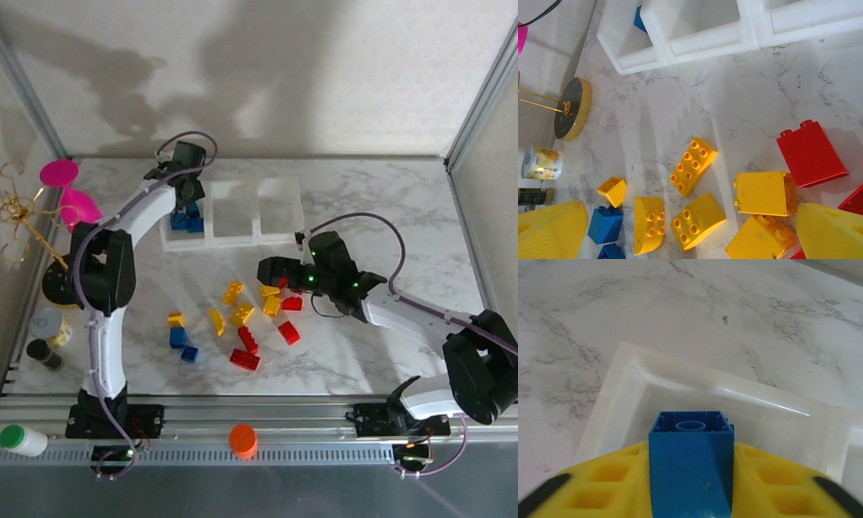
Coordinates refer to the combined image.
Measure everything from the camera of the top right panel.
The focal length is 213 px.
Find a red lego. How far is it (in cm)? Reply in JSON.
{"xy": [812, 154], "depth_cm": 14.7}
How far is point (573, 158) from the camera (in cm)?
46.6
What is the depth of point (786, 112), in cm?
19.5
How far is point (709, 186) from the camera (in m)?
0.23
